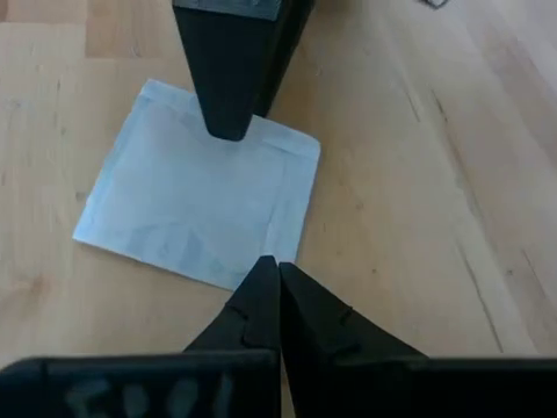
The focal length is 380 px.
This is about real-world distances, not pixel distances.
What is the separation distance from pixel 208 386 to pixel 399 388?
0.020 meters

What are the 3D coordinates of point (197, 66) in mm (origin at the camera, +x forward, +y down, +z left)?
(108, -41, 24)

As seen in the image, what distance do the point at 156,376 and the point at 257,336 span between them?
3.1 centimetres

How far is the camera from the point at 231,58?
10.5cm

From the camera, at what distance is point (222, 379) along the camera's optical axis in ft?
0.115

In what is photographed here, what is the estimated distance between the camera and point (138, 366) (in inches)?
1.34

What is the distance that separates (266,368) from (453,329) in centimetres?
13.0

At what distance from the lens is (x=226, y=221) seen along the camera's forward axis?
0.440 feet

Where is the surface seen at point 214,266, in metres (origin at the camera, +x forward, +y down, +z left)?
(0.128, 0.020, 0.022)

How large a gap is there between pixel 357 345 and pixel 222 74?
8.3 cm

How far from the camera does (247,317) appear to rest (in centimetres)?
7.1

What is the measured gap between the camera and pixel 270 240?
136 millimetres

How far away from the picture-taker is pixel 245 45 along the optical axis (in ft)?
0.339

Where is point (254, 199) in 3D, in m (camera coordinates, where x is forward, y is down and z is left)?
(0.139, -0.004, 0.009)

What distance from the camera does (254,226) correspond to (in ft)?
0.447

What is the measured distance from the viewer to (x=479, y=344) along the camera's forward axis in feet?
0.477

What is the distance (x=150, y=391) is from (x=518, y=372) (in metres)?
0.035

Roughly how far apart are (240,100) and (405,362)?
0.308ft
